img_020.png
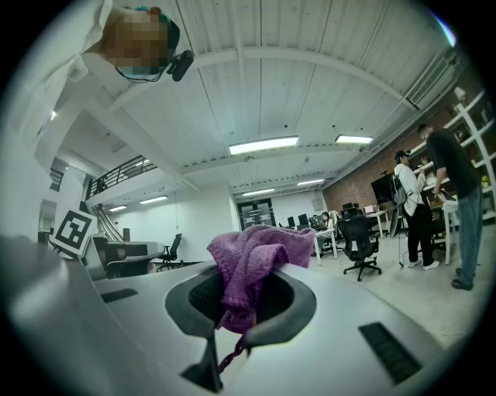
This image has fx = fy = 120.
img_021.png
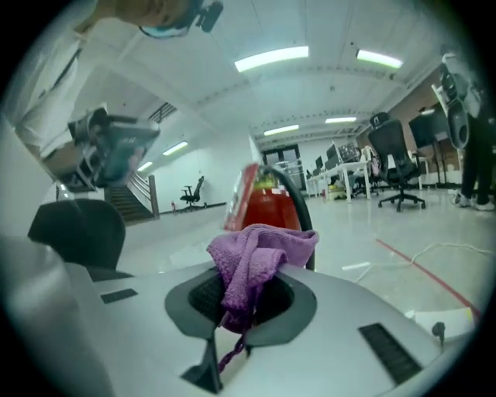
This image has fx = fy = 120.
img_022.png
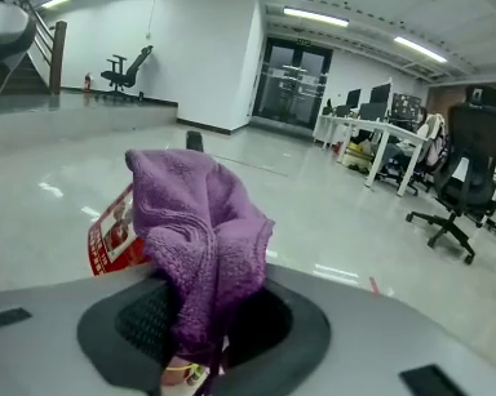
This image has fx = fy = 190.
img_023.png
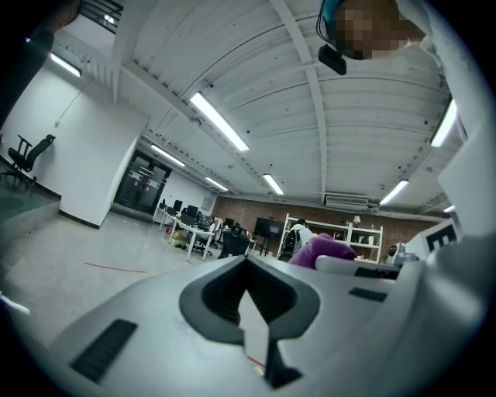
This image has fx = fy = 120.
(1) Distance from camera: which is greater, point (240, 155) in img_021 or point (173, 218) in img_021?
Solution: Point (240, 155) in img_021.
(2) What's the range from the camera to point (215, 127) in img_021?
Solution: 326 centimetres.
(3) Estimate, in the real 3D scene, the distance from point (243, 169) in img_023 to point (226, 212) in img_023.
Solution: 316 centimetres.
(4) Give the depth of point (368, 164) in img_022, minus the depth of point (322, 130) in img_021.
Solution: -92 centimetres.
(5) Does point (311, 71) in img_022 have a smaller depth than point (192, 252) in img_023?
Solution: No.
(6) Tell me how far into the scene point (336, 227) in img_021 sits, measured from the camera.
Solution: 94 centimetres.
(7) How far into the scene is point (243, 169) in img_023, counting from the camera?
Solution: 315 centimetres.
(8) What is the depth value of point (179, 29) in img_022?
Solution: 238 centimetres.
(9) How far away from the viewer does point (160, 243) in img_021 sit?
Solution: 126 centimetres.
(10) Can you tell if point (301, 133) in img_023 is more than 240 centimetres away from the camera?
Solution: No.
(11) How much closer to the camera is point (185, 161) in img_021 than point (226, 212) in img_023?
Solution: 178 centimetres.
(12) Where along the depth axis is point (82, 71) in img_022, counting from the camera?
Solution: 280 centimetres.
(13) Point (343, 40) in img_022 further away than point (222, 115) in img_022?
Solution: Yes.
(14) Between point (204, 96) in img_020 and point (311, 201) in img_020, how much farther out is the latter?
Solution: 401 centimetres.
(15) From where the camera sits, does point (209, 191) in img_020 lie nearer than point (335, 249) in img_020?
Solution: No.
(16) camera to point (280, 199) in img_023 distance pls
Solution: 464 centimetres.
